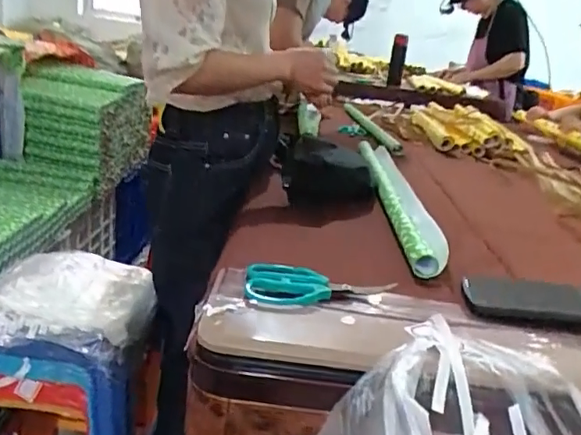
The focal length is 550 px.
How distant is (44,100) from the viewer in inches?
68.41

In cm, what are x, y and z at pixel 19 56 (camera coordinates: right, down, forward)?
(-91.8, -54.7, 185.8)

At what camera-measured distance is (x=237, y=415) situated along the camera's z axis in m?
0.473

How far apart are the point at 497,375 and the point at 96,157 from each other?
63.97 inches

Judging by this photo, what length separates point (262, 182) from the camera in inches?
40.40

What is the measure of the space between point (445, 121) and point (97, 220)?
1.198 metres

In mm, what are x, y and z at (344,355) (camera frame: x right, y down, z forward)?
(46, 118, 464)

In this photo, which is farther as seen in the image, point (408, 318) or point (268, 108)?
point (268, 108)

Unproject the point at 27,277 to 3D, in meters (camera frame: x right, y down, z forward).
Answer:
(-0.462, 0.105, 0.964)

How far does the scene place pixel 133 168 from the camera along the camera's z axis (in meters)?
1.974

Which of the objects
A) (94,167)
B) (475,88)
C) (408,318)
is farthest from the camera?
(475,88)

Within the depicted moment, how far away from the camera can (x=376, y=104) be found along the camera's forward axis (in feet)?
6.334

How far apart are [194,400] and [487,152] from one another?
1.051 m

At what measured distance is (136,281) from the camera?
3.328ft

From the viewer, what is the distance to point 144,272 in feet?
3.496

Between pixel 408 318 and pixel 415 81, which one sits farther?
pixel 415 81

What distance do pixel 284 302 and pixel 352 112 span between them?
1316 millimetres

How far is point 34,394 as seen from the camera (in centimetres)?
88.0

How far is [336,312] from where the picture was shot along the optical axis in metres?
0.526

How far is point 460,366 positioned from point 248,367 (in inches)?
7.03

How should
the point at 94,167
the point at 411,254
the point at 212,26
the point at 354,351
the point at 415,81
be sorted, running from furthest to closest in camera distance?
1. the point at 415,81
2. the point at 94,167
3. the point at 212,26
4. the point at 411,254
5. the point at 354,351

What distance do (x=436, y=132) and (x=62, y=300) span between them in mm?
1105

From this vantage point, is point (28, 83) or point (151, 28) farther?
point (28, 83)
